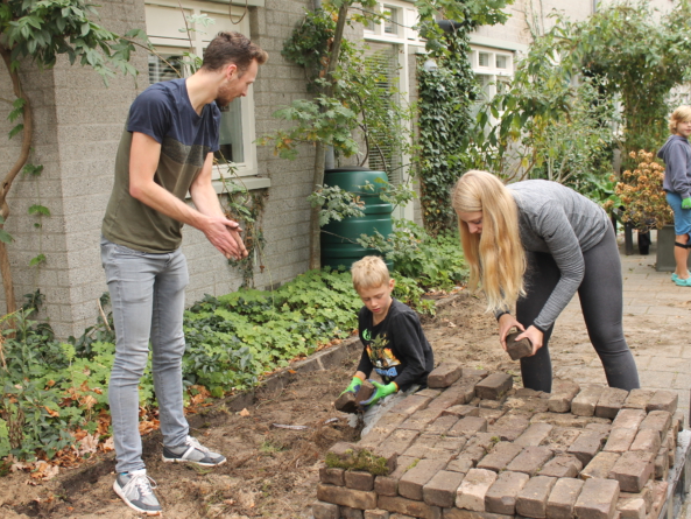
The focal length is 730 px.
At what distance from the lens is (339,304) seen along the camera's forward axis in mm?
6641

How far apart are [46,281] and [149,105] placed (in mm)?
2594

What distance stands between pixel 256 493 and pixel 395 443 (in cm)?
86

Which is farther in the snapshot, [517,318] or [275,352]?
[275,352]

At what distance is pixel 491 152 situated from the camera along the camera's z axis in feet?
32.8

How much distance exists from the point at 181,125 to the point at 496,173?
7399 mm

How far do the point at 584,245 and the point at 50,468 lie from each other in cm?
283

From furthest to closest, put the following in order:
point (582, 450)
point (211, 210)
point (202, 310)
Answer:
point (202, 310), point (211, 210), point (582, 450)

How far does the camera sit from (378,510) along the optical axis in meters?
2.67

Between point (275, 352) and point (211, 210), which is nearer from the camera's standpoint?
point (211, 210)

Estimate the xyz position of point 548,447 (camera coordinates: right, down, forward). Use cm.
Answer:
(79, 73, 286)

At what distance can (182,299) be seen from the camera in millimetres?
3626

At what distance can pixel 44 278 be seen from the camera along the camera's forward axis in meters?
5.19

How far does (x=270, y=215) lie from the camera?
717cm

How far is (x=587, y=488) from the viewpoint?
2.43 meters

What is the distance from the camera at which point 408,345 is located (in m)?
3.80

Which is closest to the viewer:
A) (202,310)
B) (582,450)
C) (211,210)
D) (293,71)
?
(582,450)

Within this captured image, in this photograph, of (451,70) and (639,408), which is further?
(451,70)

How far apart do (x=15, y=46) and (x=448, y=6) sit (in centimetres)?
394

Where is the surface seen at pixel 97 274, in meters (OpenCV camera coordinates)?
(-1.80, 0.11, 5.28)

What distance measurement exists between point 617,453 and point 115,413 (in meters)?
2.11

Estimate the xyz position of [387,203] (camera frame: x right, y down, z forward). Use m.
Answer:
(0.43, -0.58, 7.60)

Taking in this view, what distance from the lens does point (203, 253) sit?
250 inches
